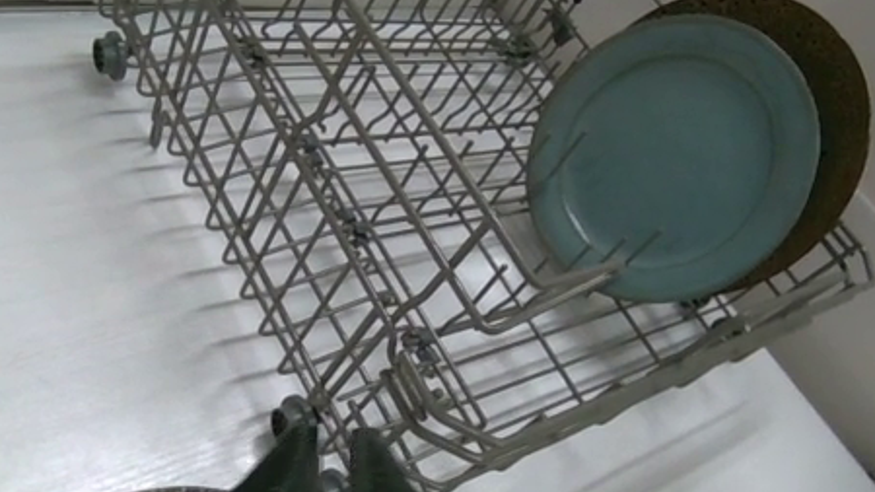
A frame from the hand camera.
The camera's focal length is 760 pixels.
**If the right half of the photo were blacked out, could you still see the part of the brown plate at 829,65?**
no

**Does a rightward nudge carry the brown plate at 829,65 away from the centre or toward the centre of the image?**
away from the centre

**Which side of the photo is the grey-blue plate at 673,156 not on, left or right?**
left

